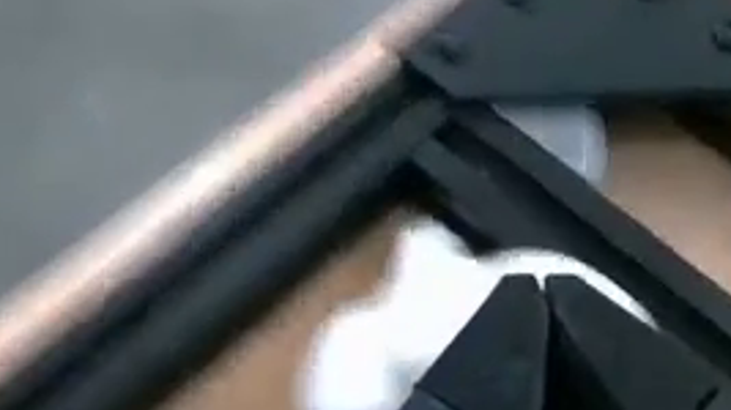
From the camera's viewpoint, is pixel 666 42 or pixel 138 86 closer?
pixel 666 42

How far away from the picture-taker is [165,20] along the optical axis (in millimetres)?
1418

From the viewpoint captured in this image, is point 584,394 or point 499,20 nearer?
point 584,394

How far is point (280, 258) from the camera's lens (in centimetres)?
17.6

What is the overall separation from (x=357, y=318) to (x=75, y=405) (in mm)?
63

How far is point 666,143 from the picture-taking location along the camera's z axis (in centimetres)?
19.1

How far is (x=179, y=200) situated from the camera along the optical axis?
0.19 meters

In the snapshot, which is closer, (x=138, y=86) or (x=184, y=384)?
(x=184, y=384)

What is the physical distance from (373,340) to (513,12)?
0.302 feet

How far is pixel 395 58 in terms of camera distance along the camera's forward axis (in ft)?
0.62

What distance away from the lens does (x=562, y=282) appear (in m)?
0.10

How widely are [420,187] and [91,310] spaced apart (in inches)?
2.65

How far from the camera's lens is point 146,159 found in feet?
4.22

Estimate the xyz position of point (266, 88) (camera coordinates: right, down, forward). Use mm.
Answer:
(-140, -171, 1318)

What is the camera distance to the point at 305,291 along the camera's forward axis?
0.610 feet

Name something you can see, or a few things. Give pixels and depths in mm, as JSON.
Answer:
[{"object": "corner bracket", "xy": [606, 36], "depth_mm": 181}, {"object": "white garlic", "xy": [387, 348], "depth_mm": 126}]

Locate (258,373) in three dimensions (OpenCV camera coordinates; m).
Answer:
(-0.020, 0.033, 0.180)

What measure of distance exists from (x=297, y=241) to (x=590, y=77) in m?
0.07
